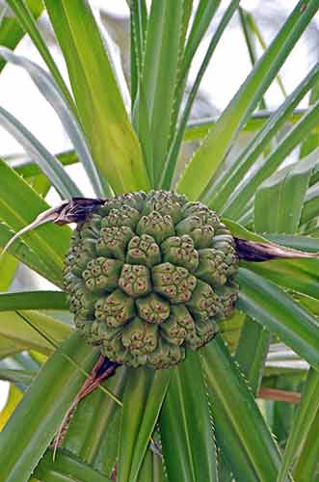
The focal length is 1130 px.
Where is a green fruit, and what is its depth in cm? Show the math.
Position in the image: (151, 278)
Endpoints: (103, 353), (198, 202)
Apparent size = √((198 - 103)² + (353 - 202)²) = 178 px
True size ≈ 18.5 cm
Distance from the camera = focal length × true size / apparent size = 1130 × 18.5 / 178 = 117.4 cm
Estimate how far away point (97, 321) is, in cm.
117.4
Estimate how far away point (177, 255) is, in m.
1.166
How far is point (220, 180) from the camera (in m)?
1.391
